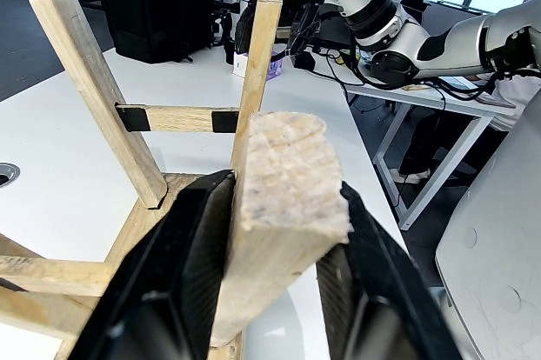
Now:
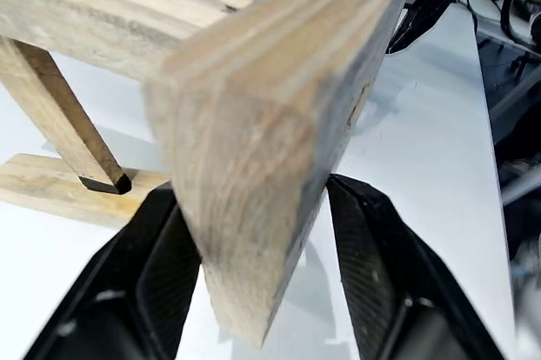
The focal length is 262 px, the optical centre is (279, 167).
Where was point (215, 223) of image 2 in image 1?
moved
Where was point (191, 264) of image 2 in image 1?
on the gripper
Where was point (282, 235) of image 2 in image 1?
moved
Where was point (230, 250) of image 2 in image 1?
moved
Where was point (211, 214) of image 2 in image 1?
moved
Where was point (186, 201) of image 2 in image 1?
moved
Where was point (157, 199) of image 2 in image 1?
on the gripper
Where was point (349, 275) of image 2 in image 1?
on the gripper
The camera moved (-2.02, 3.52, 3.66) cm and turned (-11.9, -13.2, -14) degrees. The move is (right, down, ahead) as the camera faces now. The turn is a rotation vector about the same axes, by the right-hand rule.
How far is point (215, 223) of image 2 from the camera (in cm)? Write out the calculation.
Same point in image 1: it moved, so can't triangulate
Depth ≈ 6.5 cm
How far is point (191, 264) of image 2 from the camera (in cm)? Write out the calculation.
Same point in image 1: it moves with the camera, so can't triangulate
Depth ≈ 7.2 cm
